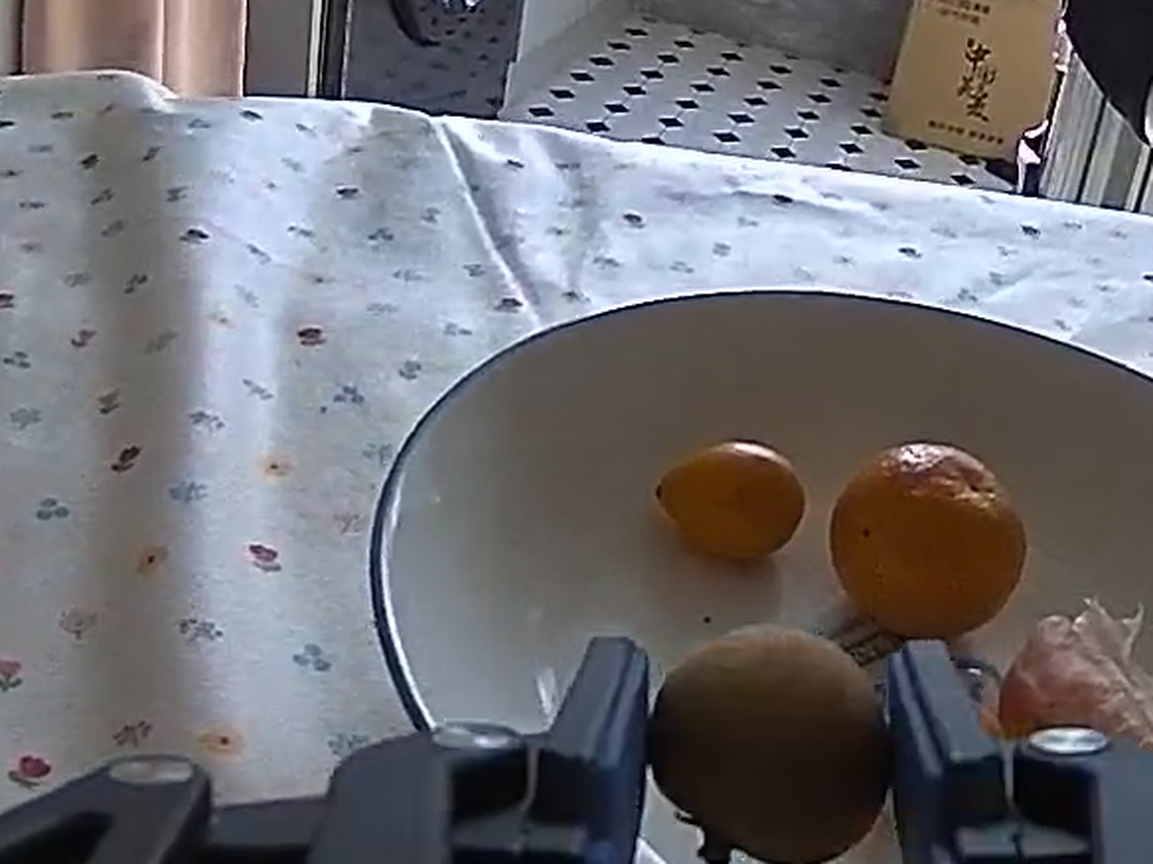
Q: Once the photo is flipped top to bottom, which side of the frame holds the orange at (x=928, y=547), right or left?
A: right
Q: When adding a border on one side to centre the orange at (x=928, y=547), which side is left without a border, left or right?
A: left
